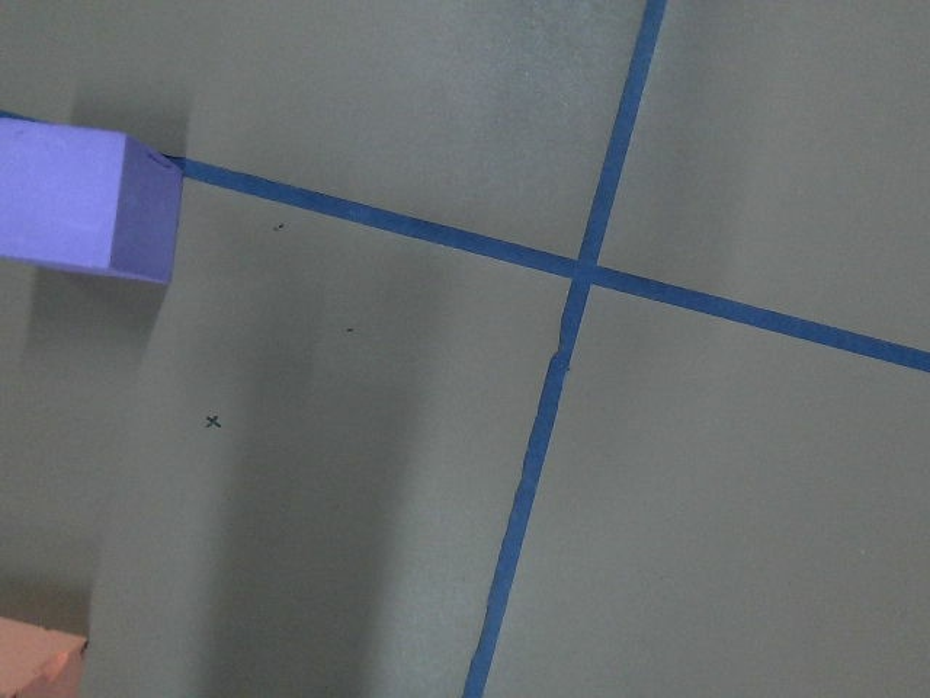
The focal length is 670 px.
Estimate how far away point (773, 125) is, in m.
0.353
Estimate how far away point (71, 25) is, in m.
0.348
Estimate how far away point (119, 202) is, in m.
0.291
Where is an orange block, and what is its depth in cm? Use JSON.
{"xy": [39, 660], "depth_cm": 31.6}
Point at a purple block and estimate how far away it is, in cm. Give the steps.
Pixel: (89, 197)
Endpoints: (76, 271), (94, 130)
Span in pixels = √((94 - 76)² + (271 - 130)²) = 142 px
True span ≈ 6.1 cm
Distance from the camera = focal length · true span / span in pixels = 670 · 6.1 / 142 = 28.8 cm
